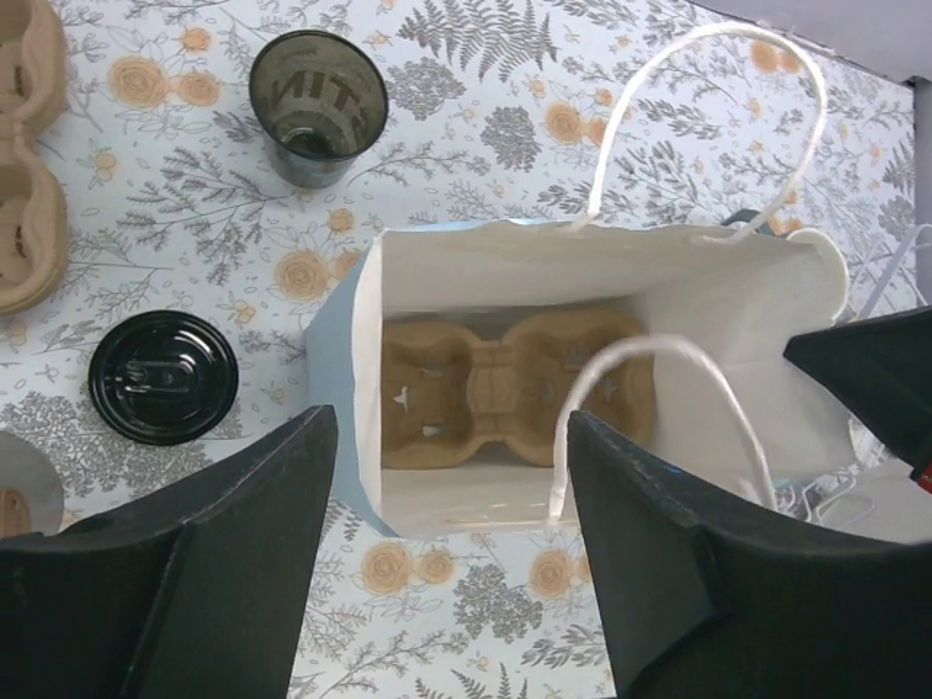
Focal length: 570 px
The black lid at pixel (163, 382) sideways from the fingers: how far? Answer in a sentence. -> The lateral move that lines the hand up with the black lid at pixel (163, 382) is 19.6 cm to the left.
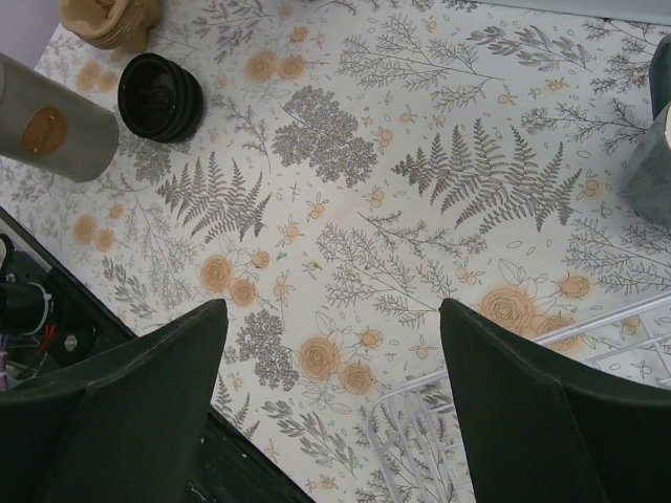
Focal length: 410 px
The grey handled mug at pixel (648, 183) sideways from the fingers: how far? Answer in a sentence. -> The lateral move that lines the hand up with the grey handled mug at pixel (648, 183) is 20.1 cm to the right.
